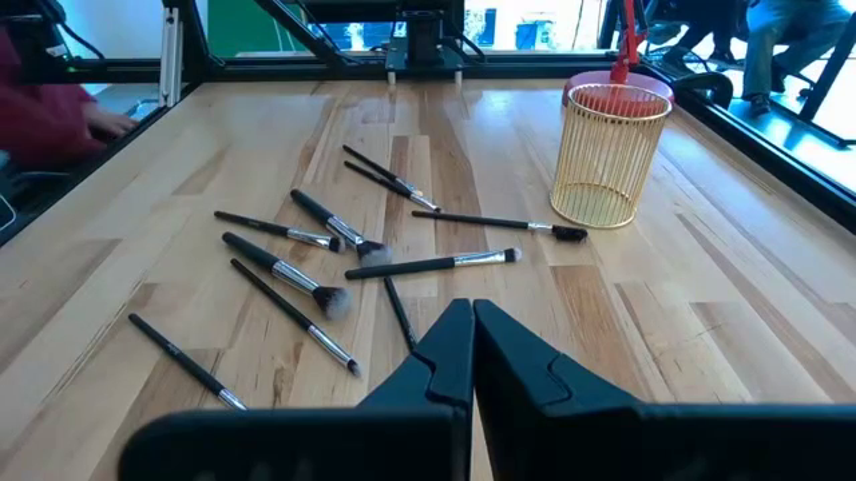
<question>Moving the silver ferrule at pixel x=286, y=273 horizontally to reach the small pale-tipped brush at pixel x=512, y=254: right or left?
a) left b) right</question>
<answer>b) right</answer>
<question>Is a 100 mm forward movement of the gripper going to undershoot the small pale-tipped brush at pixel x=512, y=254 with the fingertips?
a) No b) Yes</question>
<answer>b) Yes</answer>
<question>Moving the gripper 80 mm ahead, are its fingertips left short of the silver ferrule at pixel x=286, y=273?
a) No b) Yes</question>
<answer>b) Yes</answer>
